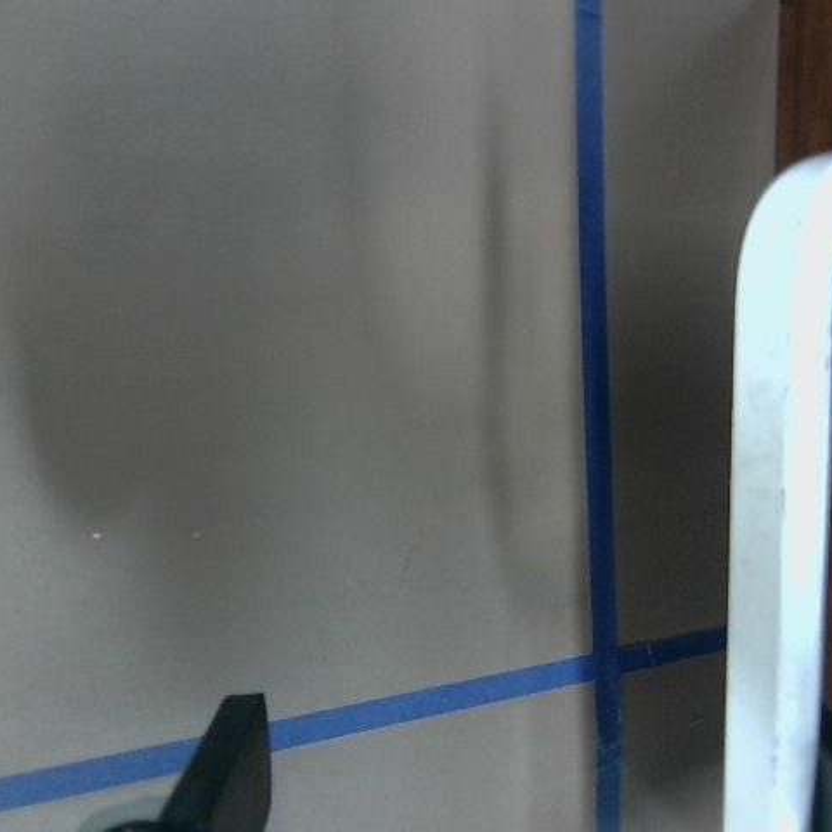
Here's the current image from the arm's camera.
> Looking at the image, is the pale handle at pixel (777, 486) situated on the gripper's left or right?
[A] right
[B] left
[A] right
